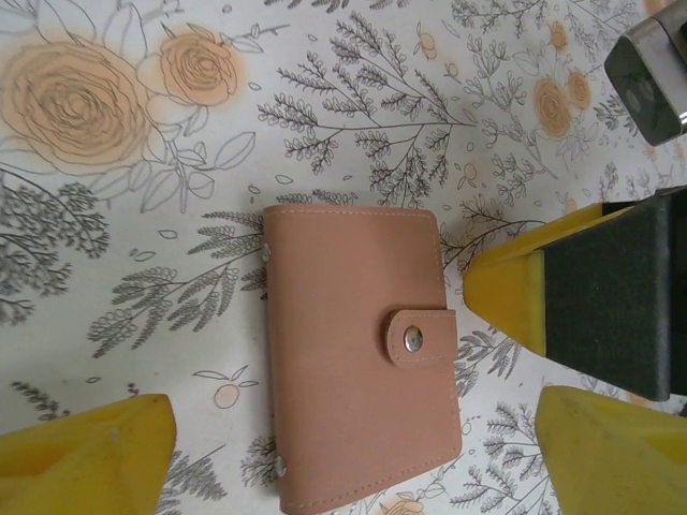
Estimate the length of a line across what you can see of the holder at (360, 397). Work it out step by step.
Physical size: about 10.3 cm
Edge pixels: (355, 206), (371, 494)
Apparent size = sqrt((371 - 355)^2 + (494 - 206)^2) = 288 px
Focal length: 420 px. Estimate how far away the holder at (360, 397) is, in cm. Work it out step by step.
Distance from the camera = focal length * physical size / apparent size = 420 * 10.3 / 288 = 15.0 cm
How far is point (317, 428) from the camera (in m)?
0.141
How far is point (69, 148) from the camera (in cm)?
12.5
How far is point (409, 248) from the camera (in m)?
0.164
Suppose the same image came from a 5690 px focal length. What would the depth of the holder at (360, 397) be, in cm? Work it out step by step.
Distance from the camera = focal length * physical size / apparent size = 5690 * 10.3 / 288 = 203.5 cm
